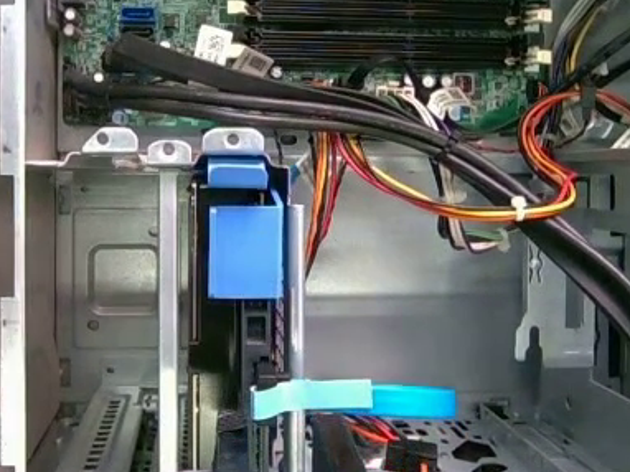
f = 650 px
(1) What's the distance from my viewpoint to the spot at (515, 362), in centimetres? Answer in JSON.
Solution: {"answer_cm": 37.0}
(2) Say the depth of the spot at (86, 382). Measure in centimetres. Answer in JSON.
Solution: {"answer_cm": 32.6}
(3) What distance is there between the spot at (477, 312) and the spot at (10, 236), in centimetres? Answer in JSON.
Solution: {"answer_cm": 26.5}
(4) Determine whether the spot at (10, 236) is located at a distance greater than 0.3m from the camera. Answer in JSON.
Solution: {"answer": false}
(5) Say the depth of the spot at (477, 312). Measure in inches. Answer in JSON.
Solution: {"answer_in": 14.4}
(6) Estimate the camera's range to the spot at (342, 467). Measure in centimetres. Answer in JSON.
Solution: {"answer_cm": 12.5}
